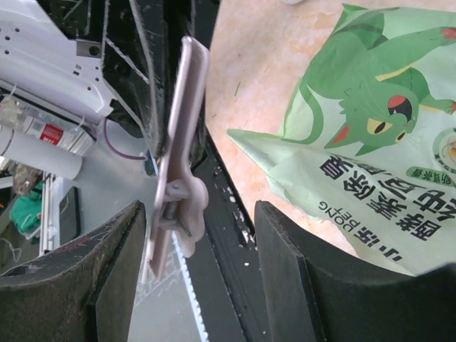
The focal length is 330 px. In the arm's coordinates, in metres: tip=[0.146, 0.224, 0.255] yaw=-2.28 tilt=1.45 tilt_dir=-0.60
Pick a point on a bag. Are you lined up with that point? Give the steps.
Bag: at (398, 156)
Spot straight below the gripper: (378, 283)
Error right in the image ≈ 0.056 m
Error up in the image ≈ 0.096 m
Image right, in the arm's axes = (cos(yaw), sin(yaw)) = (cos(-2.28), sin(-2.28)) = (-0.651, -0.759)
Image up, in the arm's axes = (-sin(yaw), cos(yaw)) = (0.759, -0.651)
Move = error right · image right + error up · image up = 0.056 · (-0.651, -0.759) + 0.096 · (0.759, -0.651) = (0.036, -0.105) m
New position = tip + move = (0.146, 0.224) + (0.036, -0.105) = (0.182, 0.119) m
Distance to move = √(0.036² + (-0.105)²) = 0.111 m
Lined up (within 0.02 m)? 0.111 ≥ 0.02, so no
